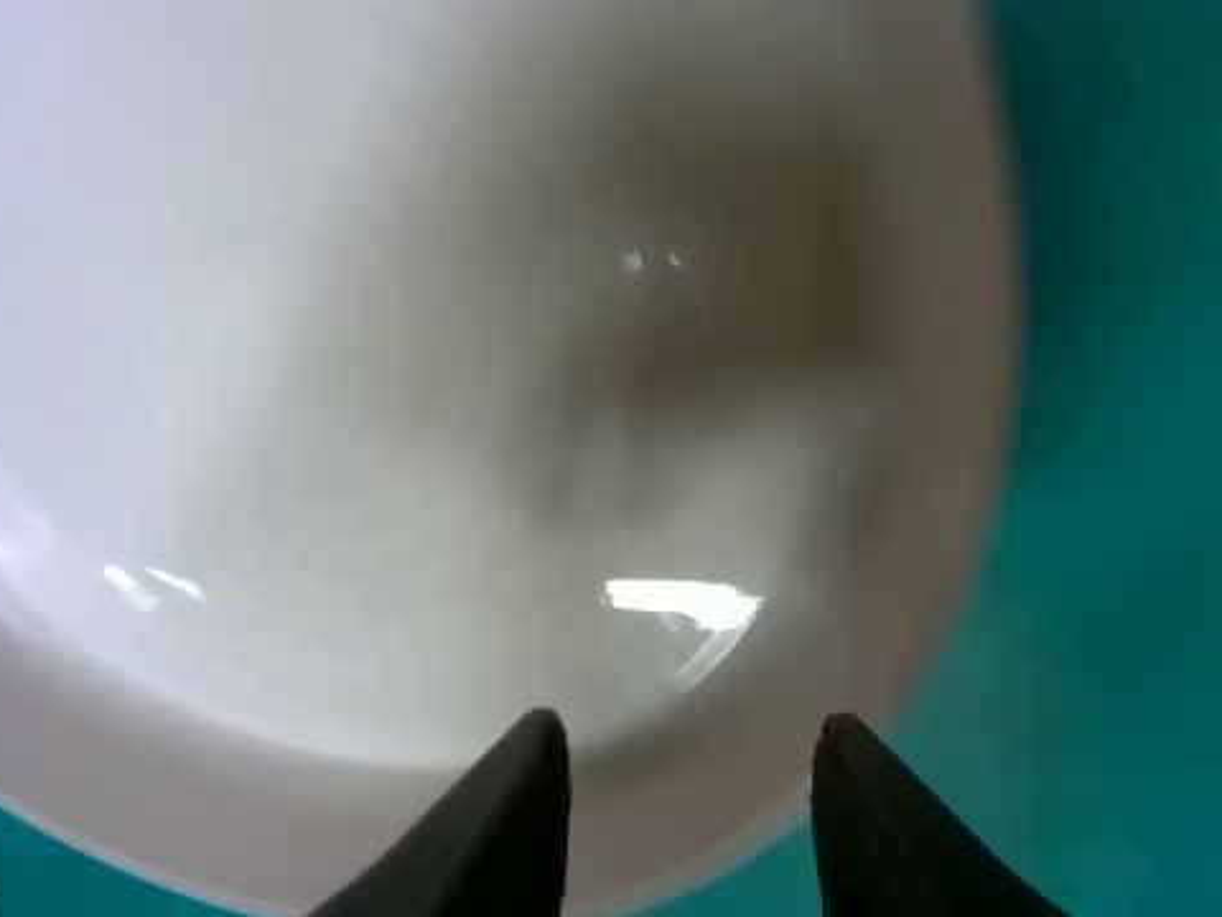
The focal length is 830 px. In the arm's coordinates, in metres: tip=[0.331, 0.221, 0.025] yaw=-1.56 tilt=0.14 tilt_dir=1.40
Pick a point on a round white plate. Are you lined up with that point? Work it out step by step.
Round white plate: pixel (390, 332)
Where the gripper would land: (709, 647)
Offset right in the image ≈ -0.044 m
Offset up in the image ≈ 0.041 m
Image right, in the arm's axes = (cos(yaw), sin(yaw)) = (cos(-1.56), sin(-1.56)) = (0.011, -1.000)
Image up, in the arm's axes = (-sin(yaw), cos(yaw)) = (1.000, 0.011)
Move = offset right × image right + offset up × image up = -0.044 × (0.011, -1.000) + 0.041 × (1.000, 0.011) = (0.041, 0.044) m
Target = tip + move = (0.331, 0.221) + (0.041, 0.044) = (0.372, 0.265) m
Length of the move = √(0.041² + 0.044²) = 0.060 m
Lined up (within 0.02 m)? 0.060 ≥ 0.02, so no
